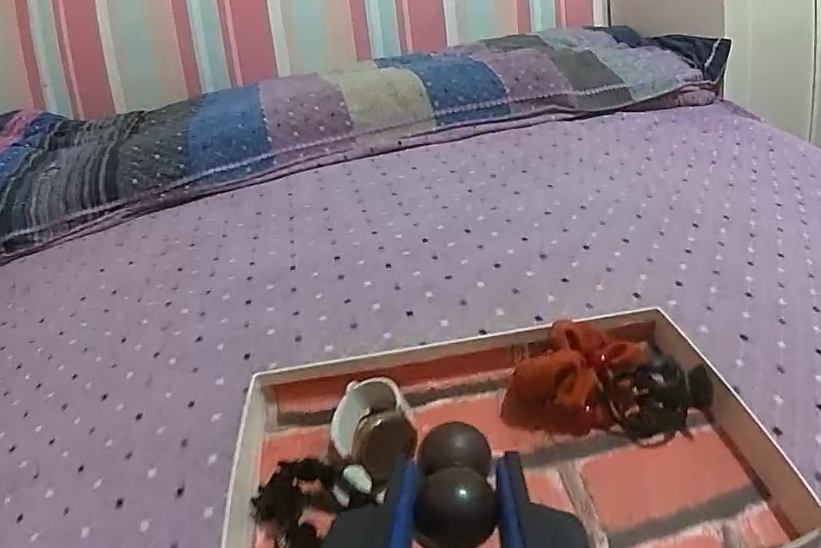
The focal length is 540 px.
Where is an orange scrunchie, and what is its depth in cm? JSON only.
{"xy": [554, 389], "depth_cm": 35.1}
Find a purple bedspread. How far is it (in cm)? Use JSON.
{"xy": [43, 468], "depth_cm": 35.9}
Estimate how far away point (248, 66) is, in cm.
140.2
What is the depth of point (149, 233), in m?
0.812
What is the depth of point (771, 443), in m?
0.287
